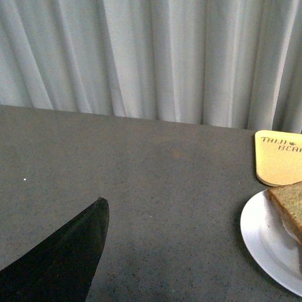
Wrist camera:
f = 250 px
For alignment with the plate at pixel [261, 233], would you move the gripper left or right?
right
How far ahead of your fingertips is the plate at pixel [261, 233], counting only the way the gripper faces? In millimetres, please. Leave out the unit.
191
